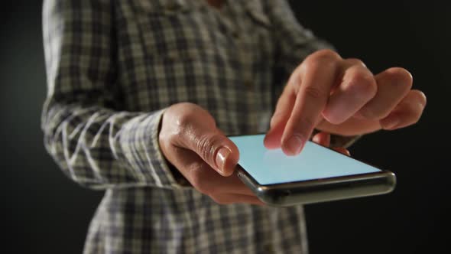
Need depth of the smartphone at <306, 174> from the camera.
approximately 27.3 cm

